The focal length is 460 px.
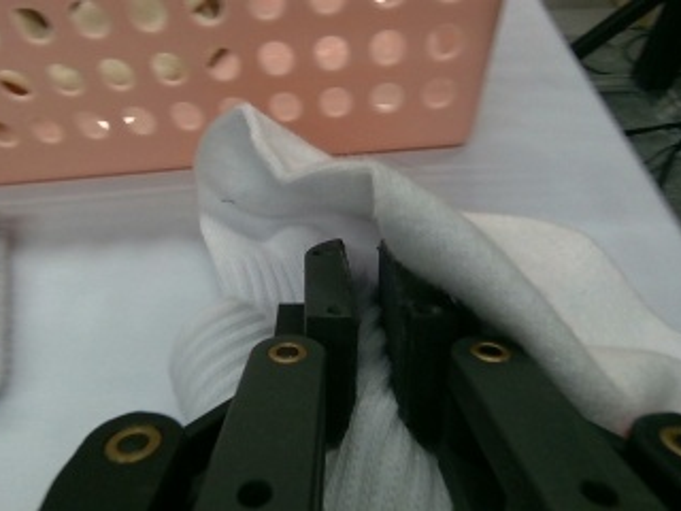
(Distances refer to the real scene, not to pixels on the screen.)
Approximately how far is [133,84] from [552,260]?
0.386ft

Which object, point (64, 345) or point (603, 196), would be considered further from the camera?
point (603, 196)

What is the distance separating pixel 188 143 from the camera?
0.146 m

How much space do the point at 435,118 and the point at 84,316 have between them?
11.5 cm

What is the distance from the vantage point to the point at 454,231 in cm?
8.1

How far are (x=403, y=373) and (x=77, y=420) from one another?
0.226 feet

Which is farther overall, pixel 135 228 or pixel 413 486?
pixel 135 228

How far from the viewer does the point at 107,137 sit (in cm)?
14.2

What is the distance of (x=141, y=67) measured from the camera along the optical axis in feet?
0.406

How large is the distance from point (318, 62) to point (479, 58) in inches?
1.75

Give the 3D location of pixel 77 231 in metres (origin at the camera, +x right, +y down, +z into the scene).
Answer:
(-0.082, -0.008, 0.142)

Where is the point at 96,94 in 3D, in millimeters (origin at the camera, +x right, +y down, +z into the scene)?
(-70, -46, 130)

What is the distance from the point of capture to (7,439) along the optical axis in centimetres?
10.0

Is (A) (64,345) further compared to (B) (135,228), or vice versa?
(B) (135,228)

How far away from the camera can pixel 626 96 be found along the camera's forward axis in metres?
1.272

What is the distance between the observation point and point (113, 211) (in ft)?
0.480

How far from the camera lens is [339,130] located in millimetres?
145
